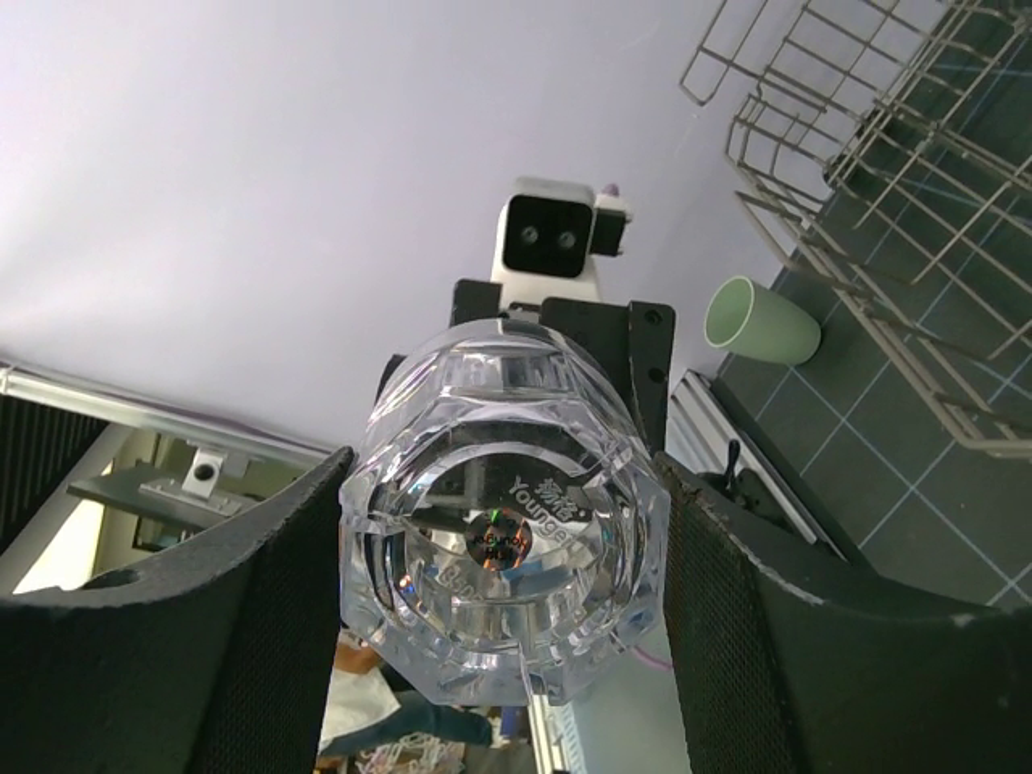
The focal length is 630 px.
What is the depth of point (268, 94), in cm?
65.9
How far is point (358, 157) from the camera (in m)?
0.700
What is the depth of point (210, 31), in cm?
62.4
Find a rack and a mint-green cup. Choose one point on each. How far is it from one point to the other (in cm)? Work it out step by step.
Rack: at (858, 129), depth: about 68.4 cm
Mint-green cup: at (753, 323), depth: about 63.2 cm
Offset in the image plane: about 25.6 cm
Depth offset = 68.4 - 63.2 = 5.2 cm
Total distance = sqrt(offset in the image plane^2 + depth offset^2) = sqrt(25.6^2 + 5.2^2) = 26.1 cm
